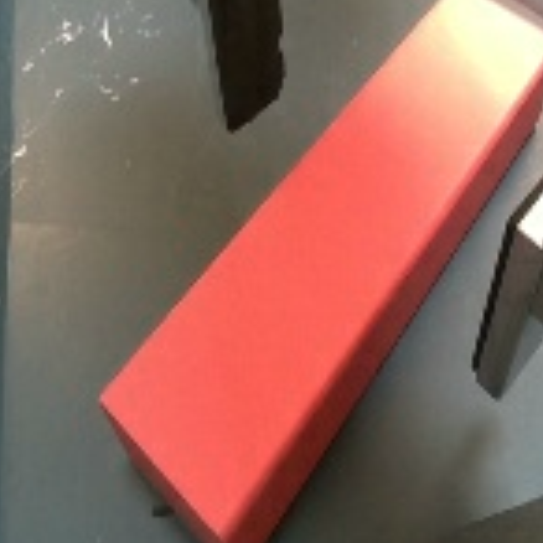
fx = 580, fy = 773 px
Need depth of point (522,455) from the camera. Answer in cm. 14 cm
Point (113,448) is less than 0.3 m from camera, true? yes
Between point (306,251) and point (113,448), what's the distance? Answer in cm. 6 cm
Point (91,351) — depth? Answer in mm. 168 mm
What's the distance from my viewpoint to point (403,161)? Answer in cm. 16 cm
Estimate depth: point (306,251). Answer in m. 0.15 m
